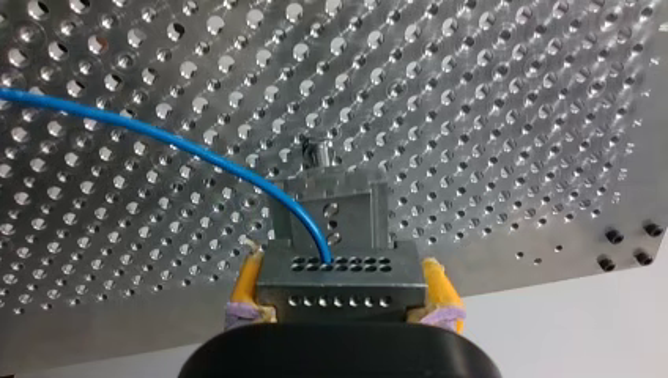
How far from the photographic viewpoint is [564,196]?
1.085 ft

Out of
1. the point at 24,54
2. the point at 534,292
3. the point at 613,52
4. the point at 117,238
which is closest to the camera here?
the point at 24,54

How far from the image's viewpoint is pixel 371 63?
260 millimetres

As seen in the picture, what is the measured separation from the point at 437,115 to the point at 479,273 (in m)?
0.146

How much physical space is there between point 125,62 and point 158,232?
0.373ft

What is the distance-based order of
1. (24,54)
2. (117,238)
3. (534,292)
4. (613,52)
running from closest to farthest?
(24,54) < (613,52) < (117,238) < (534,292)

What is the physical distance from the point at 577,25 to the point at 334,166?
155mm

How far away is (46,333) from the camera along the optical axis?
0.356 meters

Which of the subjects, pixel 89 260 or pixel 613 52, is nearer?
pixel 613 52

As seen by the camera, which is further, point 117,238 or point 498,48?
point 117,238

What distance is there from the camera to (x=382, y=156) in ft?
0.972

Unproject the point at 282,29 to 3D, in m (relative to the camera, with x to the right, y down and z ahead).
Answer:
(-0.027, -0.089, 0.244)

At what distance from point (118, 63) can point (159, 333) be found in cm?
21.5

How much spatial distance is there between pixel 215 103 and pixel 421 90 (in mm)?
117

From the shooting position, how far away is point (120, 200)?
11.58 inches

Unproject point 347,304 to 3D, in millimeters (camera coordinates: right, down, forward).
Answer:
(3, 26, 120)

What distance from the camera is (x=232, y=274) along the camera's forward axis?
1.122 feet

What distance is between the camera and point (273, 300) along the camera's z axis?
0.120m

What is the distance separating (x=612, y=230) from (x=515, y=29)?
7.37 inches

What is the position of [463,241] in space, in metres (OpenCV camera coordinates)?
(0.094, 0.029, 0.348)

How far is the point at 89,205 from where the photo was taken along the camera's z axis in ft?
0.964

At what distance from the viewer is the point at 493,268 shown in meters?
0.368

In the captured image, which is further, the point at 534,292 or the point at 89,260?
the point at 534,292
